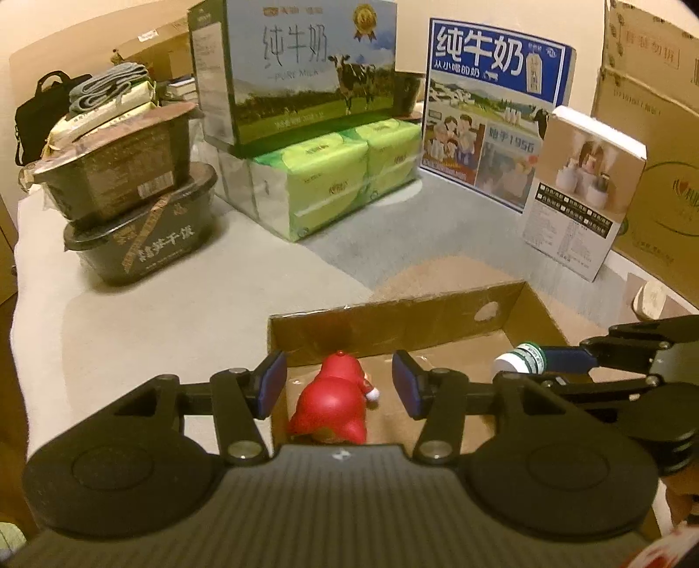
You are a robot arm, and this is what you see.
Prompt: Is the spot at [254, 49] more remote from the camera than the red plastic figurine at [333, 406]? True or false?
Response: True

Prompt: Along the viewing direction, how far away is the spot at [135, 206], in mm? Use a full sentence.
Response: The distance from the camera to the spot at [135, 206] is 295 millimeters.

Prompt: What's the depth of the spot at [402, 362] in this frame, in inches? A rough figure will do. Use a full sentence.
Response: The range from the camera to the spot at [402, 362] is 5 inches.

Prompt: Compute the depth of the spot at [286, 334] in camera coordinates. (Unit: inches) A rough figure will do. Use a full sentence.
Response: The spot at [286, 334] appears at a camera distance of 9 inches.

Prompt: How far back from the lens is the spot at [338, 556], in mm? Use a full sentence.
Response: The camera is separated from the spot at [338, 556] by 35 millimeters.

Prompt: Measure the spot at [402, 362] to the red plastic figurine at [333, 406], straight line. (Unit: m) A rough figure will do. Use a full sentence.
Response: Measured point to point, the spot at [402, 362] and the red plastic figurine at [333, 406] are 0.08 meters apart.

